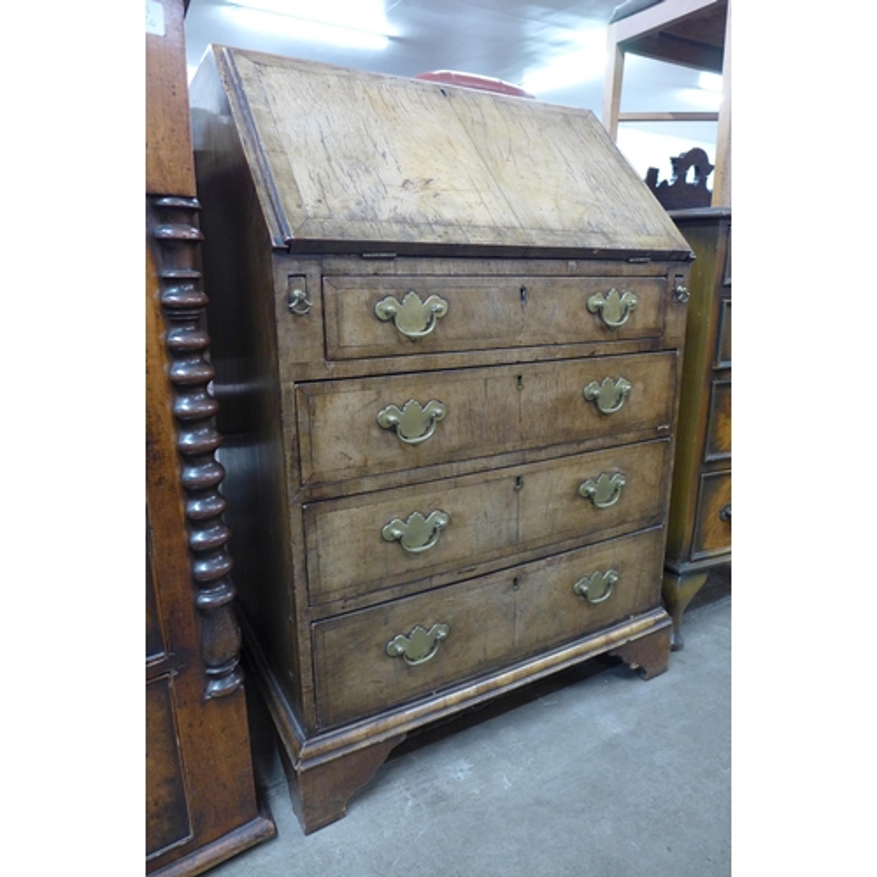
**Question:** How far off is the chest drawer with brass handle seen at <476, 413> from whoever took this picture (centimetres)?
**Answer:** 118.6 cm

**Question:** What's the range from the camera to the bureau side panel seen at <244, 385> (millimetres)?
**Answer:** 1195 mm

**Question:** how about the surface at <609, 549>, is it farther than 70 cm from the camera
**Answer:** yes

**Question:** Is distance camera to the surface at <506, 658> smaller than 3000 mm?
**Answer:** yes

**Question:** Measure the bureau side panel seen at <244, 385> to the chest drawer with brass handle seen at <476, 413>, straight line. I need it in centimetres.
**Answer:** 35.3 cm

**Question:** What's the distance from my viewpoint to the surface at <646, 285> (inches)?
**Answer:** 51.3 in

